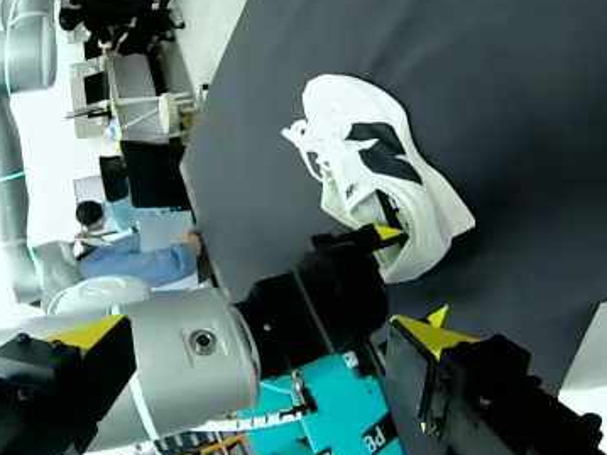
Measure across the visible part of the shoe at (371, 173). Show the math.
True size ≈ 12.5 cm
Endpoints: (322, 206), (413, 147)
Size in the image = √((413 − 322)² + (206 − 147)²) = 108 px
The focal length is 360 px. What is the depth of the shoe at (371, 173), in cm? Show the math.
Distance from the camera = focal length × true size / size in the image = 360 × 12.5 / 108 = 41.7 cm
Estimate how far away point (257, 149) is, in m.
0.740
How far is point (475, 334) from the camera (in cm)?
34.7
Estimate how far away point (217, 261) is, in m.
1.137
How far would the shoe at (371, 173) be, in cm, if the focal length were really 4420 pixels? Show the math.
Distance from the camera = focal length × true size / size in the image = 4420 × 12.5 / 108 = 511.6 cm
